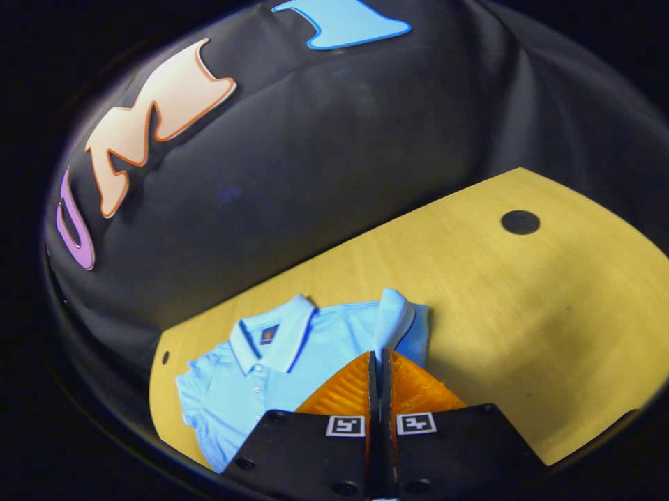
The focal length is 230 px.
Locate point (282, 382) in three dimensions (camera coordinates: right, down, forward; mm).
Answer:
(-71, 176, 219)

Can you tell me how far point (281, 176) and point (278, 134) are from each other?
6.9 cm

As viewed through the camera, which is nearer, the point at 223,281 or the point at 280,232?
the point at 280,232

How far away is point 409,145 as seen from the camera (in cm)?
29.1

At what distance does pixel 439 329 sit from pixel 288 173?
29.0 centimetres

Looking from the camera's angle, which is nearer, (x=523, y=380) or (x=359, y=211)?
(x=523, y=380)

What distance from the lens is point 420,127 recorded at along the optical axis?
273mm

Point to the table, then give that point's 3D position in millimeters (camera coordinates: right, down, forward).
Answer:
(545, 334), at (178, 85, 114)

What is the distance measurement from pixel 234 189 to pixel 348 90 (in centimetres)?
22.3

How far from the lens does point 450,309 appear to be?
7.60 inches

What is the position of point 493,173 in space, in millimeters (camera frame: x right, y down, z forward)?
(306, -183, 336)

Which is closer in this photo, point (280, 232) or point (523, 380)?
point (523, 380)

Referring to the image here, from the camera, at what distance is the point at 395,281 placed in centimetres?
25.9

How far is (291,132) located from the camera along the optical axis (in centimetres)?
26.0

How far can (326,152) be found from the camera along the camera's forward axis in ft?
0.93

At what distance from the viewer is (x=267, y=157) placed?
10.87 inches

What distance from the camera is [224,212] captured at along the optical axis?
0.31 meters

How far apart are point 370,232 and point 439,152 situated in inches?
7.53
